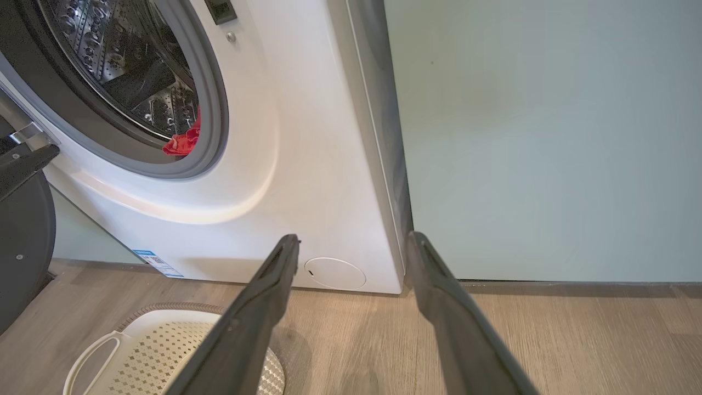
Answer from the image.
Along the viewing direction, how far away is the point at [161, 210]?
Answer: 45.8cm
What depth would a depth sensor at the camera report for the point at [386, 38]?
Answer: 21.2cm
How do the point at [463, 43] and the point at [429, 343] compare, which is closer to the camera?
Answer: the point at [463, 43]
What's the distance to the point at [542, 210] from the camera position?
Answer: 29.4cm
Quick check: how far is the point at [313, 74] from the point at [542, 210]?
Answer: 28.1cm
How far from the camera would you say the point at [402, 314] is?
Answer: 48.6cm
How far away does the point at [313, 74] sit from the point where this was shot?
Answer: 22.8cm
